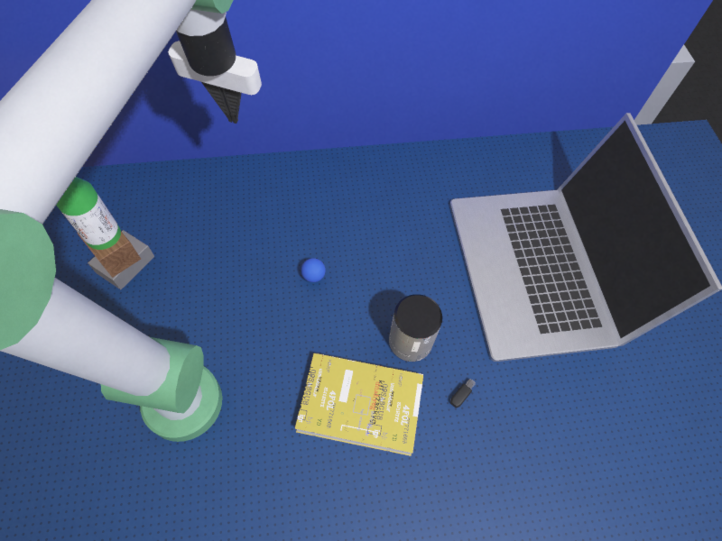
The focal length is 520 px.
Q: distance from camera to the bottle at (88, 215)? Measure in m.
A: 0.773 metres
Q: Between the laptop at (582, 256) and the can at (414, 327), what's closest to the camera?
A: the can
Q: is the spot at (394, 333) further away than 2 metres from cam
A: no
Q: distance the spot at (53, 152) and the laptop at (582, 256)
Measure in m.
A: 0.869 metres
Q: I'd like to know which is nearer the camera: the ball at (313, 270) or the spot at (95, 320).
A: the spot at (95, 320)
Q: Calculate the distance from the spot at (633, 312) to the spot at (52, 272). Measure in m.
A: 0.825 metres
Q: Tell me the distance from the viewpoint to the spot at (571, 300). Measure in m.
A: 0.921 metres
Q: Less than 0.3 metres between the lens and the spot at (52, 272)?
A: no
